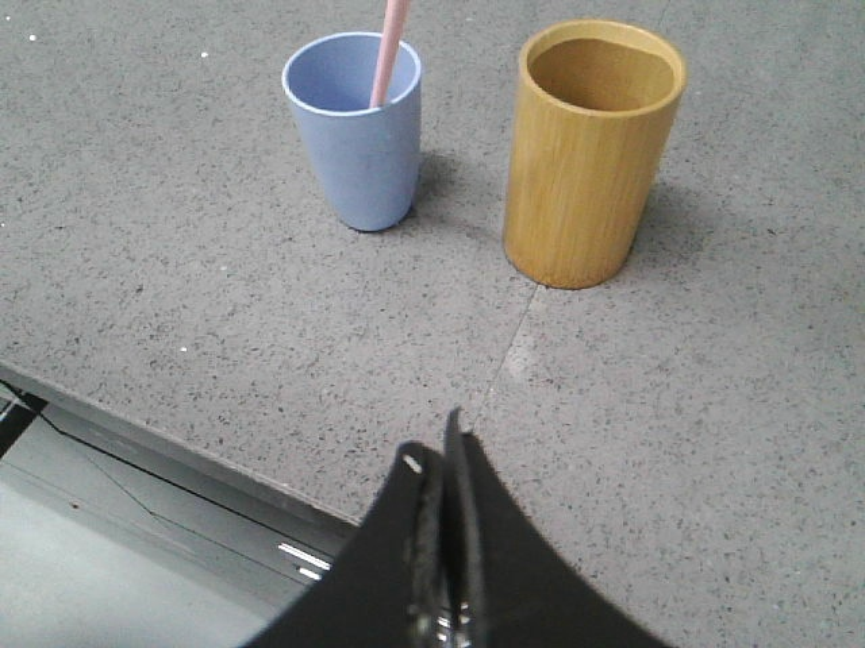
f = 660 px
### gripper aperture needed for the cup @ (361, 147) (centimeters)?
6.9 centimeters

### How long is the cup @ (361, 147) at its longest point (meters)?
0.118 meters

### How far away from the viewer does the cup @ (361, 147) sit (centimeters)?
37.2 centimeters

